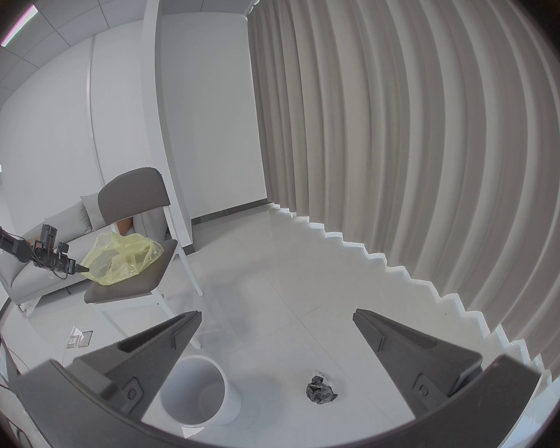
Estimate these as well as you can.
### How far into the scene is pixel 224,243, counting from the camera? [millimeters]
1554 millimeters

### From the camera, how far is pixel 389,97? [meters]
0.675 meters

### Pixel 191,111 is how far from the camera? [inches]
60.7 inches

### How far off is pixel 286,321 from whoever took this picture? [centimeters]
74.6 centimeters

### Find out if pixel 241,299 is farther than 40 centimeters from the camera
yes

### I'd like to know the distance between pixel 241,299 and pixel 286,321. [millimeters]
312 millimeters

